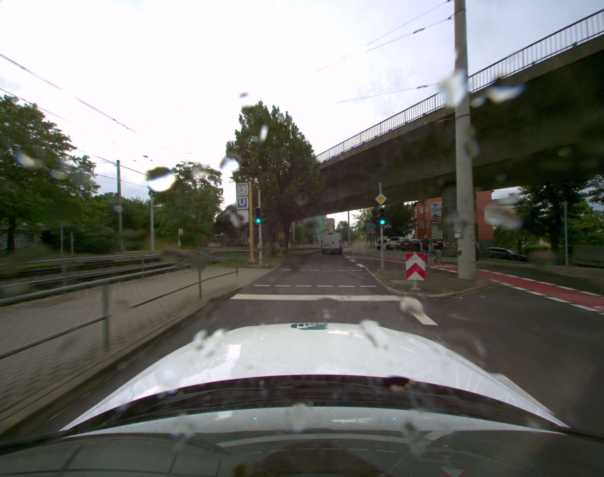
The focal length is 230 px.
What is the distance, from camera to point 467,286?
23.9 feet

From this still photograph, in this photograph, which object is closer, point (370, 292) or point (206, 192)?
point (370, 292)

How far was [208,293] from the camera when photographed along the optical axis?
5.98 metres

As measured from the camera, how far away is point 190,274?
9.57 meters

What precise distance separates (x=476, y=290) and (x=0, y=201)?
32313 mm

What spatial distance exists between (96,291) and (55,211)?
955 inches

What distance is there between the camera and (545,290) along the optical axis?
23.5 feet

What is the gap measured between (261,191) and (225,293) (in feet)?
28.9

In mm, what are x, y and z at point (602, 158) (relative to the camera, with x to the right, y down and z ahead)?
(19234, -5017, 14692)

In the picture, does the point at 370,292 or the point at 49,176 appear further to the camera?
the point at 49,176

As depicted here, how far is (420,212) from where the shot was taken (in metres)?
42.6

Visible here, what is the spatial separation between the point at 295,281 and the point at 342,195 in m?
20.6

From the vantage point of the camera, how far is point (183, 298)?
5457 millimetres

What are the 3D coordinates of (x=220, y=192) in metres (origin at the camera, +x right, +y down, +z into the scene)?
(-17.53, -9.03, 46.16)

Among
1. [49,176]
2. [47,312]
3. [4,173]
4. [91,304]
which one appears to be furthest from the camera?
[49,176]

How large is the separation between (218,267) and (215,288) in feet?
18.0

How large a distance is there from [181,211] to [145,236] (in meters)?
23.6

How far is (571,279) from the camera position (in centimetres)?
929

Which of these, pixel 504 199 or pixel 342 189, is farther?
pixel 504 199

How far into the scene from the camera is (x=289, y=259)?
49.9 ft

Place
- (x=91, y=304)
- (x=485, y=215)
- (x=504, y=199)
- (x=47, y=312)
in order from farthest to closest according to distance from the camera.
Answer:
(x=504, y=199) > (x=485, y=215) > (x=91, y=304) > (x=47, y=312)

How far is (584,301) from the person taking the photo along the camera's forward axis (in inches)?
233

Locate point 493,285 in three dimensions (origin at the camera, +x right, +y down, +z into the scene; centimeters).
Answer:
(641, 162, 772)
